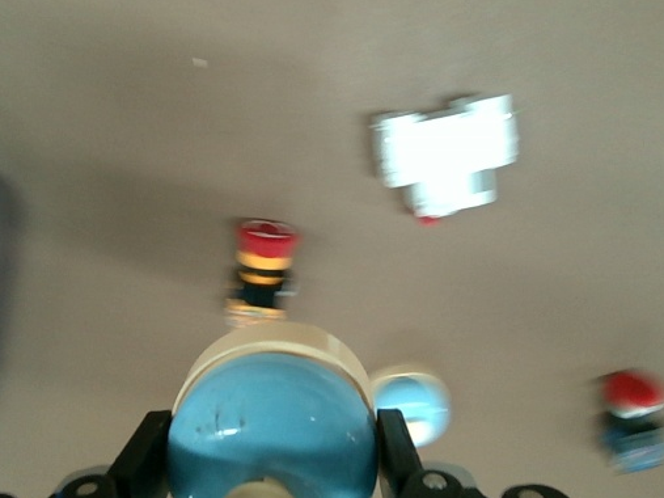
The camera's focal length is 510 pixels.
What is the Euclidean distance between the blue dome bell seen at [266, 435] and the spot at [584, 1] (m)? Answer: 0.340
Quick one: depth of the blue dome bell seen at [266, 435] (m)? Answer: 0.122
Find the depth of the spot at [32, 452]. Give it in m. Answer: 0.405
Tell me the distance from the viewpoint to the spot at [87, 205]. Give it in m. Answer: 0.342
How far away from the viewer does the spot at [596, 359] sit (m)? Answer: 0.421
